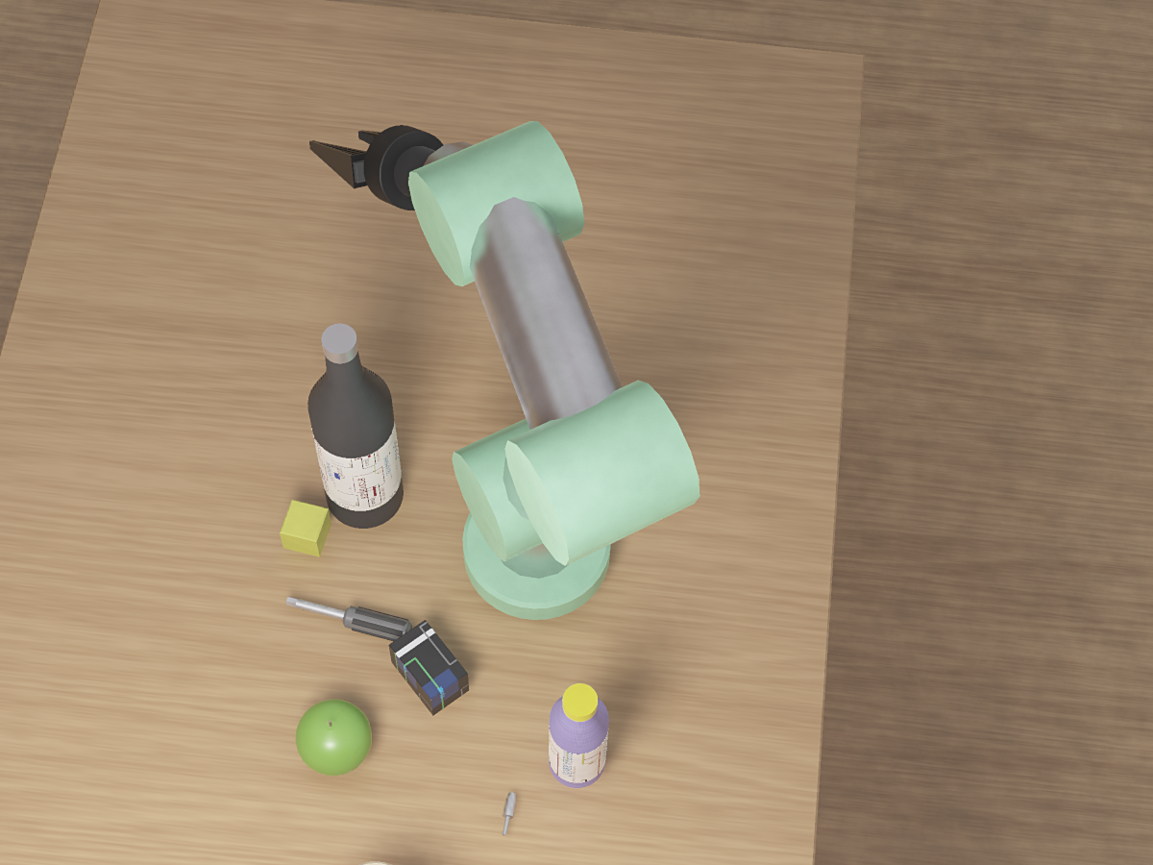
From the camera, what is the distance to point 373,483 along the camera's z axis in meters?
1.954

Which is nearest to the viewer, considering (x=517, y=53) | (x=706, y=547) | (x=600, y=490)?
(x=600, y=490)

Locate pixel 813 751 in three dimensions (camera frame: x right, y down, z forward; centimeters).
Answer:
(22.0, 29.5, 193.4)

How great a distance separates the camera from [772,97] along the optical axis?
2283mm

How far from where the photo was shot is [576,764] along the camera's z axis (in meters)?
1.855

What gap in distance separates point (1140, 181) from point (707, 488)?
4.110 feet

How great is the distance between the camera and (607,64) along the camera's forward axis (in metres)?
2.300

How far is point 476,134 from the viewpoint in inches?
88.73

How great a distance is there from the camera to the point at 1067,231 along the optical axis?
2.977m

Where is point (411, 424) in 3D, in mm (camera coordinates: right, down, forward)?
(-165, -8, 2087)

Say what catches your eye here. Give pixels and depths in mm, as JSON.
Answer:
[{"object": "bottle", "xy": [355, 435], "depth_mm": 1865}]

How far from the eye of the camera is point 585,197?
2218 millimetres

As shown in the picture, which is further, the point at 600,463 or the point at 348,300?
the point at 348,300

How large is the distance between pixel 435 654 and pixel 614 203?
22.07 inches

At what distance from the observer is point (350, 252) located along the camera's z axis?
218.1cm

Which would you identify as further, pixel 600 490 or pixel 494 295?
pixel 494 295

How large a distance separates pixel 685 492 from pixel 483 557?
400 millimetres

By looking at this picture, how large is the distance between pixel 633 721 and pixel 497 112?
71.0 centimetres
